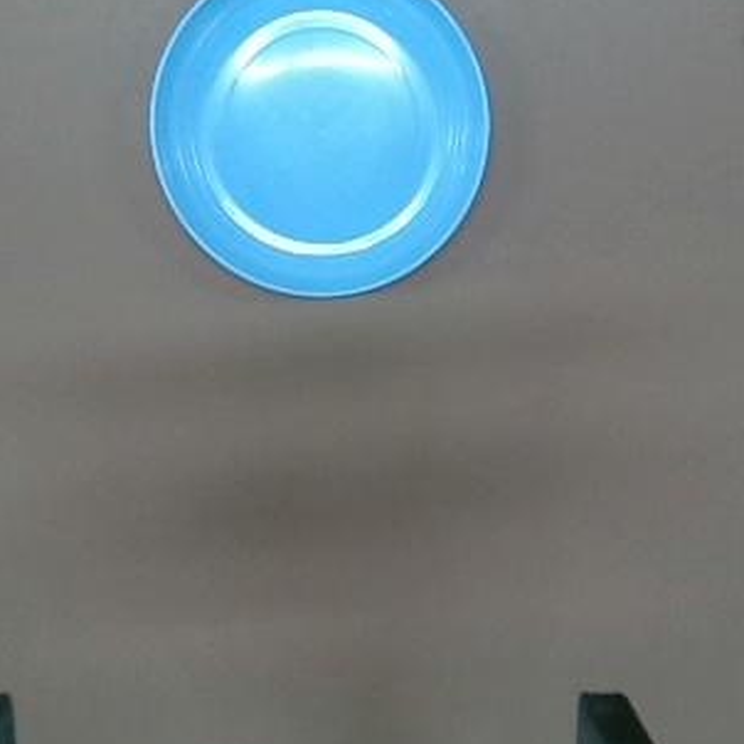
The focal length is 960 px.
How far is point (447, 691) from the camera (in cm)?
66.6
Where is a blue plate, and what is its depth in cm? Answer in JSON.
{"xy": [321, 102], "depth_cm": 57.0}
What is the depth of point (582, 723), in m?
0.148
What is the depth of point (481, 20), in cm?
56.6
